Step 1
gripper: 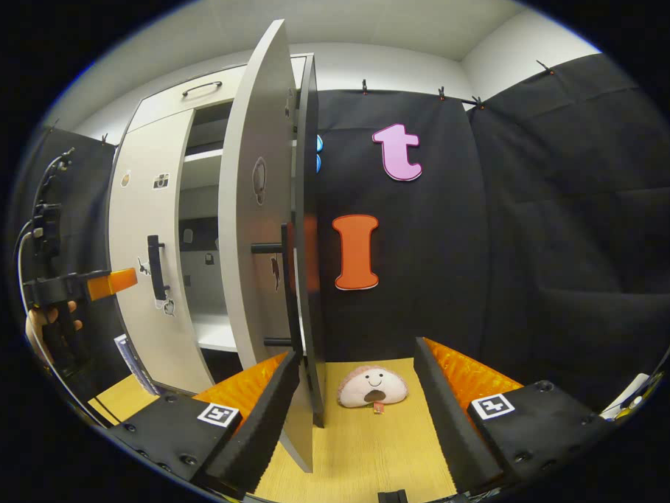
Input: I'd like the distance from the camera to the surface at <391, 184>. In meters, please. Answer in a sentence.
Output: It's about 0.871 m away.
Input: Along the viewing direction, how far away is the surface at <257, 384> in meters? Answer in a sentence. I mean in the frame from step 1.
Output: It's 0.101 m away.
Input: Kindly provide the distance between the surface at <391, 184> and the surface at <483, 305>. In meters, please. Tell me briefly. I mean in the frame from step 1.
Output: Just about 0.734 m.
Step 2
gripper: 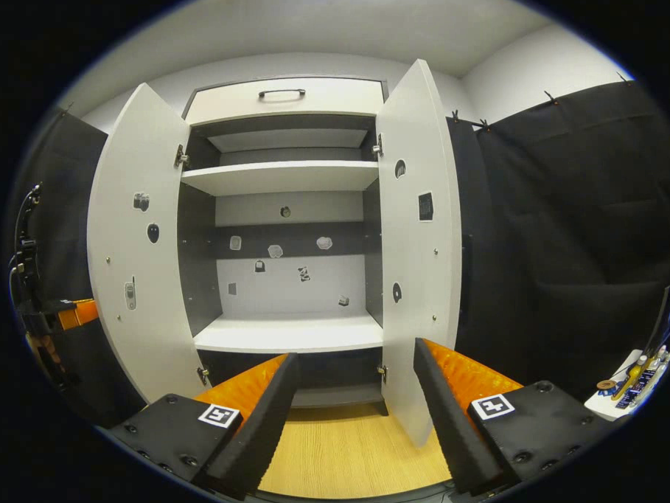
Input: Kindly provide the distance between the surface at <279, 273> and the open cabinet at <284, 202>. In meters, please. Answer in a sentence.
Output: The distance is about 0.274 m.
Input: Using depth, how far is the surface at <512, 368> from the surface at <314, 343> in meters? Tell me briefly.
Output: 1.228 m or so.
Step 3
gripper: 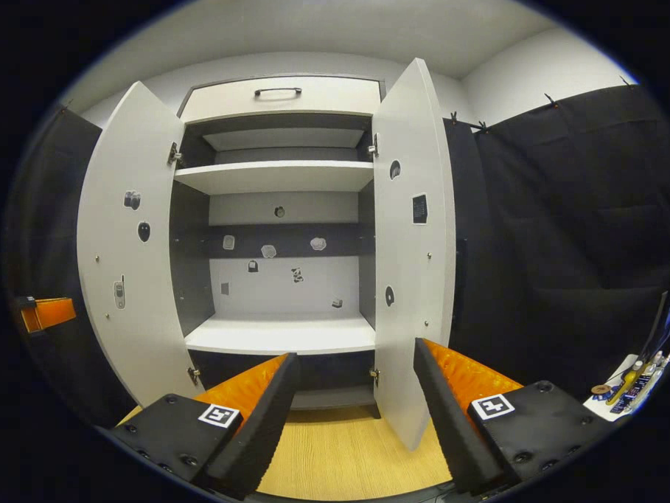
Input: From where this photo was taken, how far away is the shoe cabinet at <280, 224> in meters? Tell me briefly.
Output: Roughly 0.774 m.
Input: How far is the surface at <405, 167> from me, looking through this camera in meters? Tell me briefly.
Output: Around 0.345 m.
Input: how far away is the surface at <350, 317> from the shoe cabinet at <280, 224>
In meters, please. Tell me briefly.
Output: Looks like 0.425 m.
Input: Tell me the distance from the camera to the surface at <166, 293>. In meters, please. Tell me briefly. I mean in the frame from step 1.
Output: Somewhere near 0.392 m.
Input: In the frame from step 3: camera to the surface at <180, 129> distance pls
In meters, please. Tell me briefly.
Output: Depth: 0.390 m.
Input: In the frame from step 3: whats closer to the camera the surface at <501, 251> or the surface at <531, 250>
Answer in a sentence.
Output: It's the surface at <531, 250>.
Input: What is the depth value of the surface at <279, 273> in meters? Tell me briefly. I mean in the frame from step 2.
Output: 0.789 m, roughly.
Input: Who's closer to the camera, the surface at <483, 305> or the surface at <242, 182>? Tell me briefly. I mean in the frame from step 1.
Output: The surface at <242, 182>, I think.
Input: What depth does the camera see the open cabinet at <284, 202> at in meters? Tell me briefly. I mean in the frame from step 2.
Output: 0.777 m, roughly.
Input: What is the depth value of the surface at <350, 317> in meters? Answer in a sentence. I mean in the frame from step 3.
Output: The camera is 0.764 m from the surface at <350, 317>.
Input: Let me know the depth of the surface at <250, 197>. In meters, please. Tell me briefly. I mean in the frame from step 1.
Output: Roughly 0.205 m from the viewpoint.
